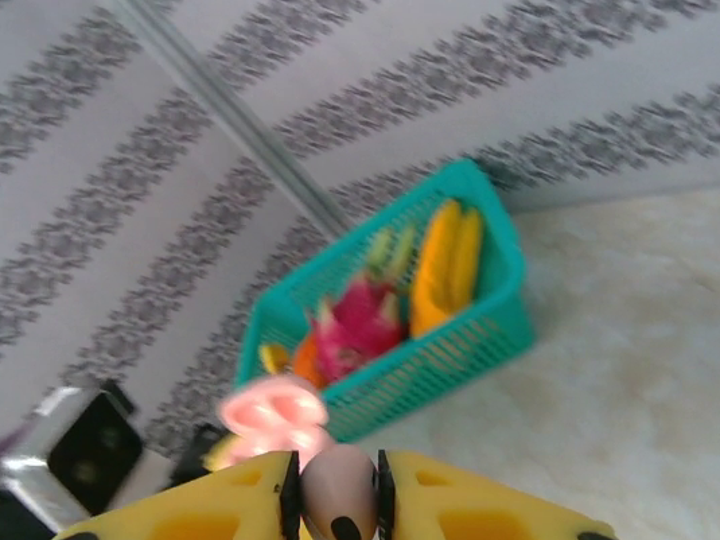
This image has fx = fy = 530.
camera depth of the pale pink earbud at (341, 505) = 0.084 meters.
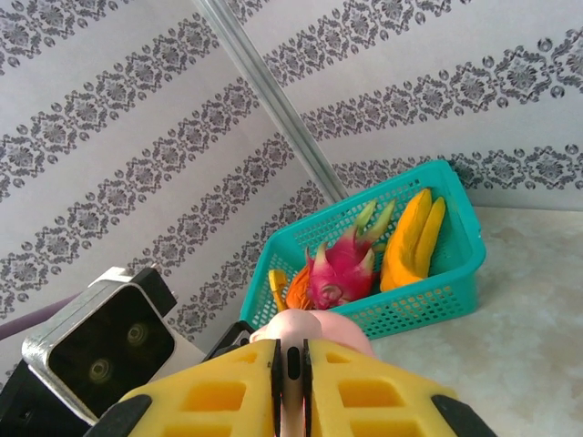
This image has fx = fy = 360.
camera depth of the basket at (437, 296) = 0.417 meters.
